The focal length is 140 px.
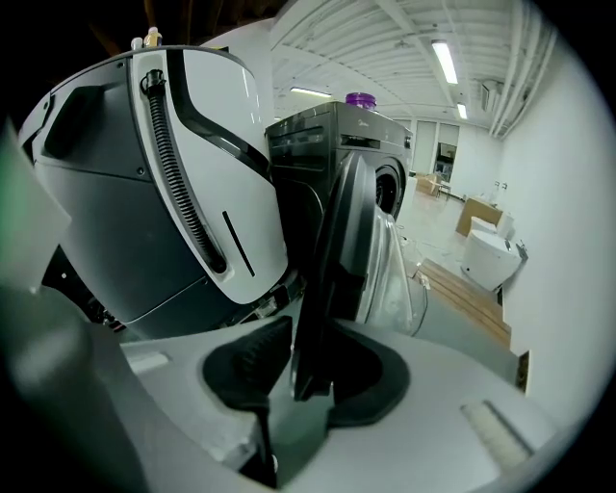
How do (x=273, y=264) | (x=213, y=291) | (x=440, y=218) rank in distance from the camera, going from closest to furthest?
1. (x=213, y=291)
2. (x=273, y=264)
3. (x=440, y=218)

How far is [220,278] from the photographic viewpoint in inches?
15.05

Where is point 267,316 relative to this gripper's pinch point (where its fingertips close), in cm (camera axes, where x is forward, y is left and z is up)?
(54.2, 19.3, -28.7)

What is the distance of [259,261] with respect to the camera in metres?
0.479

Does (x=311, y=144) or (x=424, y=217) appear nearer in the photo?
(x=311, y=144)

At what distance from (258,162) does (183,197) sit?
231mm

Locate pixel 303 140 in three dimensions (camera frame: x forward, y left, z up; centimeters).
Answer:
(43.6, 1.7, 36.5)

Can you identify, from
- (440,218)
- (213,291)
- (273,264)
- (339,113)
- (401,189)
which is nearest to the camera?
(339,113)

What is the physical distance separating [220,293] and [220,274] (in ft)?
0.201

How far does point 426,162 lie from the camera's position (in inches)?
149.17

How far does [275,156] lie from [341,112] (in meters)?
0.424

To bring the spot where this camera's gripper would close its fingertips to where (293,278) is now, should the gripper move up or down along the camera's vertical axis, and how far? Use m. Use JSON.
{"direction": "down", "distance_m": 0.106}

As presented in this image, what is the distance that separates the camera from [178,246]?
0.269 m

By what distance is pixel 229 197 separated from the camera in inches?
13.01

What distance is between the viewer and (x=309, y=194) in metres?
0.536

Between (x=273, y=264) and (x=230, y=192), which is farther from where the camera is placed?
(x=273, y=264)

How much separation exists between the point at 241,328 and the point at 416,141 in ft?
21.217

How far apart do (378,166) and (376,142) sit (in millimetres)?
91

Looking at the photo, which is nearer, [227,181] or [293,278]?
[227,181]

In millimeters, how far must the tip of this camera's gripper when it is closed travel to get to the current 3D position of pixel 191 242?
328

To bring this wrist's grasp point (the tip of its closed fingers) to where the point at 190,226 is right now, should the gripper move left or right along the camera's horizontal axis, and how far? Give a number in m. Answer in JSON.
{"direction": "left", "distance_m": 0.257}

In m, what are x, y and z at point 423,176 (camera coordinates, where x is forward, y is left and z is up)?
(3.483, -3.464, 2.099)

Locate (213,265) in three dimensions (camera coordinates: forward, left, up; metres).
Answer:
(0.352, 0.259, -0.052)

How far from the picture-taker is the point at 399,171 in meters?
0.585

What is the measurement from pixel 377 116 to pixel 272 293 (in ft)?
2.625

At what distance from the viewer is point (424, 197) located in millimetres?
3335

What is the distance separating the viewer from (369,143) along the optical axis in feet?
1.287
